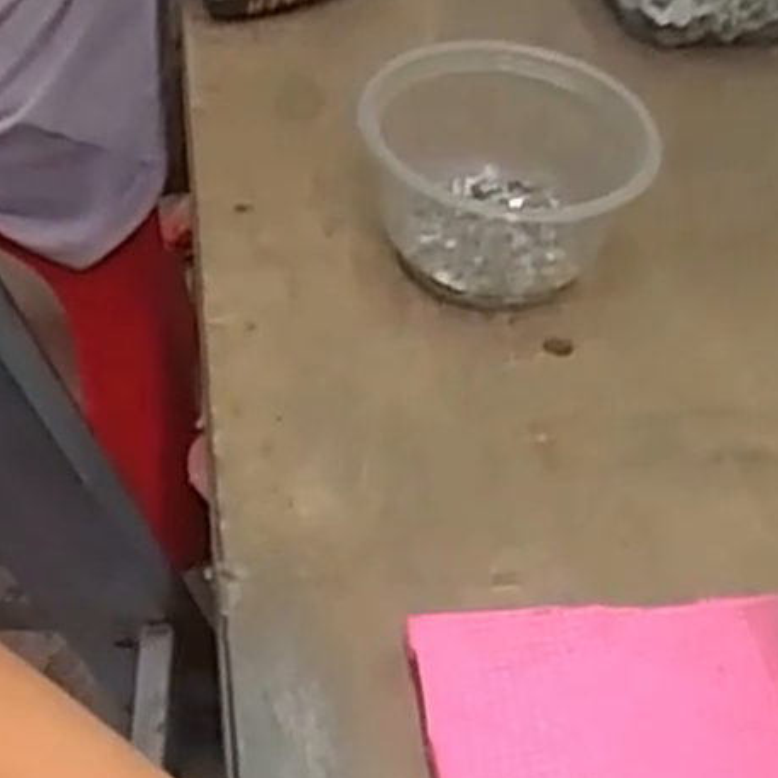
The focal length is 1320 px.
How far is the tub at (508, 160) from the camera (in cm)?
54.2
